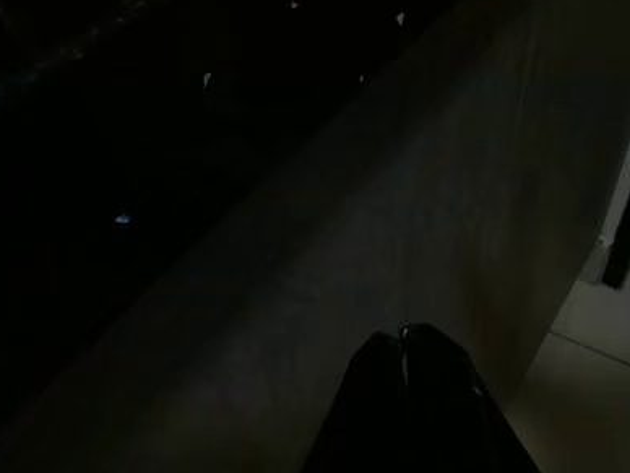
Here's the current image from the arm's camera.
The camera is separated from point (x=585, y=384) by 95.0 centimetres.
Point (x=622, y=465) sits 85.2 centimetres from the camera.
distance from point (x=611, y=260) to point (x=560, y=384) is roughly 27.3 centimetres
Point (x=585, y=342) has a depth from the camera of 100.7 centimetres.
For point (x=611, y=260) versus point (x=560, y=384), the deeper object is point (x=611, y=260).
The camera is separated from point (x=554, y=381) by 96.0 centimetres.
